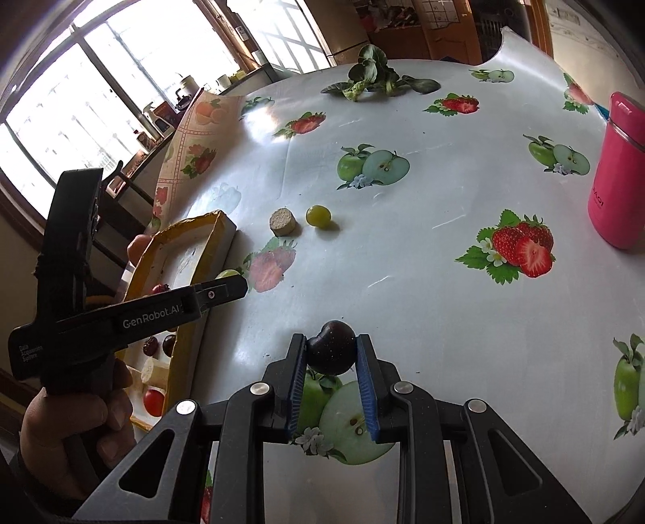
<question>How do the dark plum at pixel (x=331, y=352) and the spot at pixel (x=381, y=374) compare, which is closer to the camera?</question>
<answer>The spot at pixel (x=381, y=374) is closest.</answer>
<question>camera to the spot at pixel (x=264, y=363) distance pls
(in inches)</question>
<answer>It's roughly 8.1in from the lens.</answer>
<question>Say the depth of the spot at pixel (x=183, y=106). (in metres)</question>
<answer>It's 1.030m away.</answer>
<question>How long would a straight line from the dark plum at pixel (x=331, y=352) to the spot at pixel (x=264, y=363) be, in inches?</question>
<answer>Around 4.4in, point to point.</answer>
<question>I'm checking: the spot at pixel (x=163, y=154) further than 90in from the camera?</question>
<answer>No.</answer>
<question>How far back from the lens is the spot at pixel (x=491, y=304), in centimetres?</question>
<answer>15.0cm from the camera.</answer>
